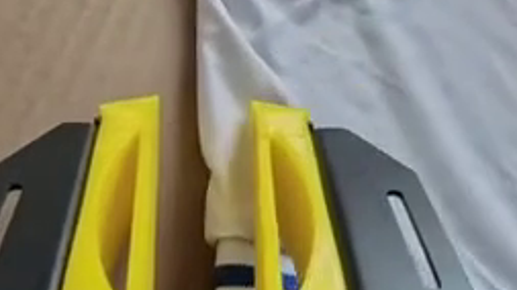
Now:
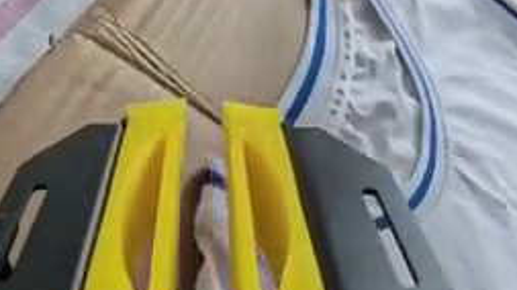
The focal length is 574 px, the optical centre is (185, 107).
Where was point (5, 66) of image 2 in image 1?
out of view
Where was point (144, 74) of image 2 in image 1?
out of view
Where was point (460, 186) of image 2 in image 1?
out of view
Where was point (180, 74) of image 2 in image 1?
out of view
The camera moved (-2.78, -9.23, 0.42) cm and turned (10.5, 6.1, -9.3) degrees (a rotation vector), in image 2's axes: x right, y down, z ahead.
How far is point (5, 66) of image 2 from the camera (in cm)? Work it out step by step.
Same point in image 1: out of view, so can't triangulate
Estimated depth ≈ 34.6 cm
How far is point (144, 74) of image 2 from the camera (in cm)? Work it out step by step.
Same point in image 1: out of view, so can't triangulate
Estimated depth ≈ 36.3 cm
